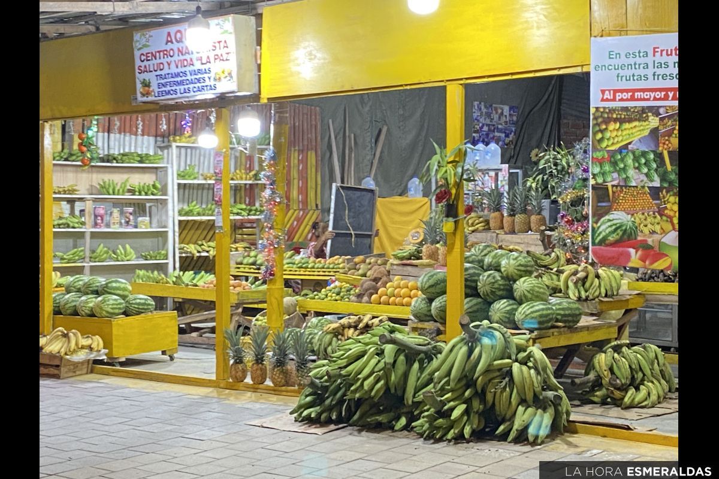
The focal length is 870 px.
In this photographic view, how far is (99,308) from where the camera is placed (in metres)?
9.98

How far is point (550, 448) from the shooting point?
6.35 metres

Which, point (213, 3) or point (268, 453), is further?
point (213, 3)

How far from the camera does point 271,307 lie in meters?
9.03

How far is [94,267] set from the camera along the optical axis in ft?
45.3

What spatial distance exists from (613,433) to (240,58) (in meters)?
4.79

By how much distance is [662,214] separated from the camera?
6.31 metres

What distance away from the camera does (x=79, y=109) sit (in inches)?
396

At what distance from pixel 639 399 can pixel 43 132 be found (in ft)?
23.8

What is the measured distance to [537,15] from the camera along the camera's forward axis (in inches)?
263

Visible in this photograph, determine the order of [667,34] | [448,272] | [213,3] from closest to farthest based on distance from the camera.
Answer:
[667,34], [448,272], [213,3]

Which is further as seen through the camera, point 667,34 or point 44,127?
point 44,127

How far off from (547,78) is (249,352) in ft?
35.2

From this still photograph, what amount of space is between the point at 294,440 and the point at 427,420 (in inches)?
40.8

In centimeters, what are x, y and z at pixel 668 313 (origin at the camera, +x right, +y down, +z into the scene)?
(490, 117, 1377)

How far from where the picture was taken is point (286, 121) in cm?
890

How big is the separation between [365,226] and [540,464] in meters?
8.07

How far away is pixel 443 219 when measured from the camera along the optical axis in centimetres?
735

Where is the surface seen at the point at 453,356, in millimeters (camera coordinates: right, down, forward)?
(725, 905, 6703)

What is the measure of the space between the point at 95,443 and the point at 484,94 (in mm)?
12234

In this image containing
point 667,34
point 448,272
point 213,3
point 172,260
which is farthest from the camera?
point 172,260

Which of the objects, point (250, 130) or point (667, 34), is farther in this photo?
point (250, 130)

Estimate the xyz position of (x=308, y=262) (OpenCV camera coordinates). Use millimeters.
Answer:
(-728, 328, 12320)
